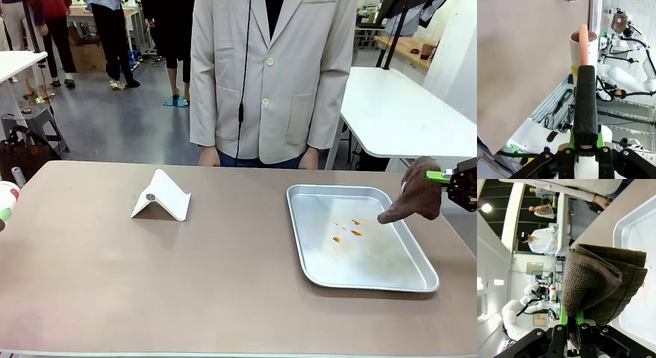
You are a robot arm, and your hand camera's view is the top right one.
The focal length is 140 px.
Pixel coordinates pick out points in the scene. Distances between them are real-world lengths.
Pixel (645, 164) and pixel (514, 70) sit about 12 inches from each other.
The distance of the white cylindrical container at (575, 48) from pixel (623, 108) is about 169 inches.
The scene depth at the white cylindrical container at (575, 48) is 7 inches.
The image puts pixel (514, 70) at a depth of 12 inches.
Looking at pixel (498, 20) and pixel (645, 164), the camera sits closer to pixel (645, 164).
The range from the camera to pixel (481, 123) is 9 inches.
